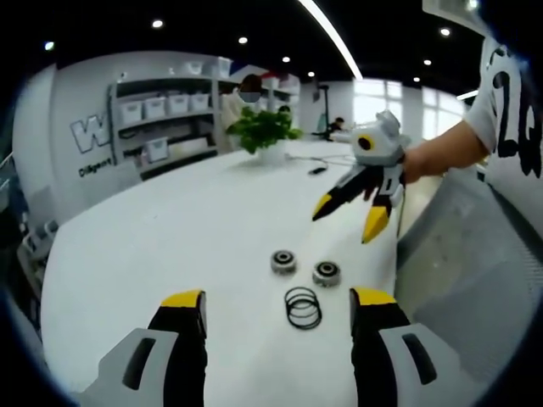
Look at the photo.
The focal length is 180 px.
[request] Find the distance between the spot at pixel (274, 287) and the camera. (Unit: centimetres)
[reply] Approx. 24.4 cm
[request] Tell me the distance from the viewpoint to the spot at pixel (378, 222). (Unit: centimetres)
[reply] Approx. 19.3 cm
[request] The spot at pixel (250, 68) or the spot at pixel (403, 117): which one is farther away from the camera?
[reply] The spot at pixel (403, 117)
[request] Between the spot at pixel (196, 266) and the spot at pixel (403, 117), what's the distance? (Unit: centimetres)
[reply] Approx. 560.2 cm
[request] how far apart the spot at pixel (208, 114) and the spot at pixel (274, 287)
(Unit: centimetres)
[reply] Approx. 288.6 cm
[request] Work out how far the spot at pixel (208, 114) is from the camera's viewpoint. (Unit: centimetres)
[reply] Approx. 241.6 cm
